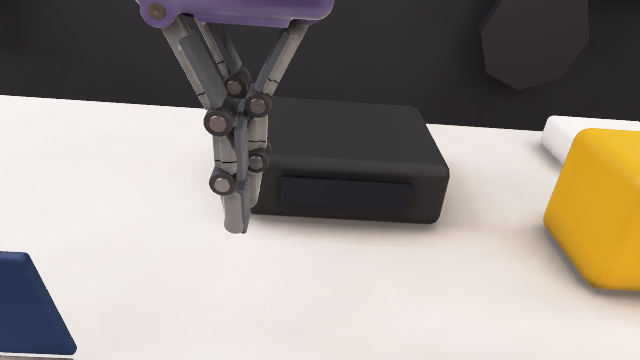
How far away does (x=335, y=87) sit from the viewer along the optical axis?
207.0 cm

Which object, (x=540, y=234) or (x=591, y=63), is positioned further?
(x=591, y=63)

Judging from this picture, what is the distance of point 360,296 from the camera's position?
1.570 feet

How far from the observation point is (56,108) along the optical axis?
0.835 m

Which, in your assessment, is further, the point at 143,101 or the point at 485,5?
the point at 143,101

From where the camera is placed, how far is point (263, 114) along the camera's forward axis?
25.4 cm

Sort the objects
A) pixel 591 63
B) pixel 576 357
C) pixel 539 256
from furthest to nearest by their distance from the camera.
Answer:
1. pixel 591 63
2. pixel 539 256
3. pixel 576 357

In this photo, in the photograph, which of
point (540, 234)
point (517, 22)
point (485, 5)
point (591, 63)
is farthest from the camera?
point (591, 63)

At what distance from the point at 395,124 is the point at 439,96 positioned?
5.039 ft

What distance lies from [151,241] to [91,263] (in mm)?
66

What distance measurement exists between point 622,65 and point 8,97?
2299 millimetres

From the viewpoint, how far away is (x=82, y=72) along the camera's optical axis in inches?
79.70

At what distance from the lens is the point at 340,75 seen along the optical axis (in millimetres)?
2042

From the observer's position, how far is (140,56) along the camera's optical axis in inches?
78.37

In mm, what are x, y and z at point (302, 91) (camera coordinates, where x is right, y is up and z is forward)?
(-80, 406, 2078)

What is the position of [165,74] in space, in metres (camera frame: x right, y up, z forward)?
(-0.693, 0.473, 2.032)

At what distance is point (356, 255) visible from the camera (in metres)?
0.536

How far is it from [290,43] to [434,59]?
190.6 cm

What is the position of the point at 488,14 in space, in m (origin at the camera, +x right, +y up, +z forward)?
(0.665, 0.653, 1.787)

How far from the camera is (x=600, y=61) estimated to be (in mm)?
2020

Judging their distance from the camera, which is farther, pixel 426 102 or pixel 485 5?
pixel 426 102

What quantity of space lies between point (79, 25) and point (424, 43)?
1478mm

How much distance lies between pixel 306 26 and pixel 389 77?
6.166 feet
